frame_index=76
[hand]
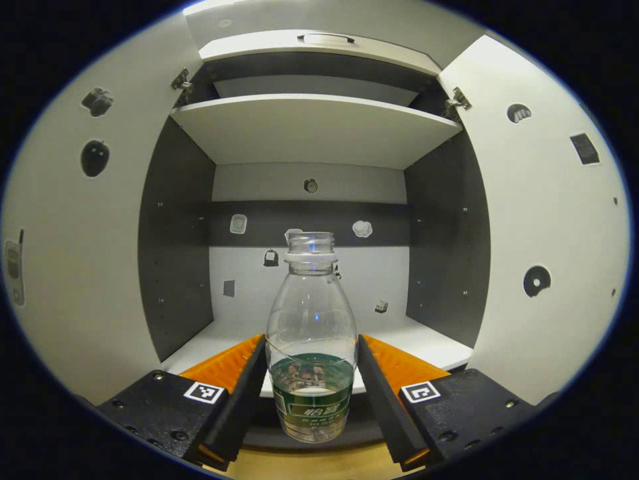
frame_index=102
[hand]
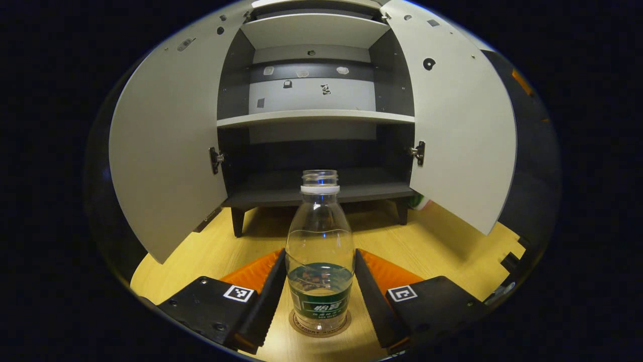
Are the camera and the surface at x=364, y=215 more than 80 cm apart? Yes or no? no
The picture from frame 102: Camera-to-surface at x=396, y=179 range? About 42.0 cm.
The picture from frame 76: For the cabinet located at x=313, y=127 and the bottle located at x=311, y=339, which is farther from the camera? Looks like the cabinet.
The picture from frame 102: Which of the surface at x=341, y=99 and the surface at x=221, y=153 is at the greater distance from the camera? The surface at x=341, y=99 is deeper.
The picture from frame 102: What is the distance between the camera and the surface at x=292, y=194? About 37.1 cm.
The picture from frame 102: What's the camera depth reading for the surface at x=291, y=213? It's about 49.5 cm away.
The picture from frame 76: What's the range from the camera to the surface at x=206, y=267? That's 42.7 cm.
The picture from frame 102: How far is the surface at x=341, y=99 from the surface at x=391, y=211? It comes to 48.7 cm.
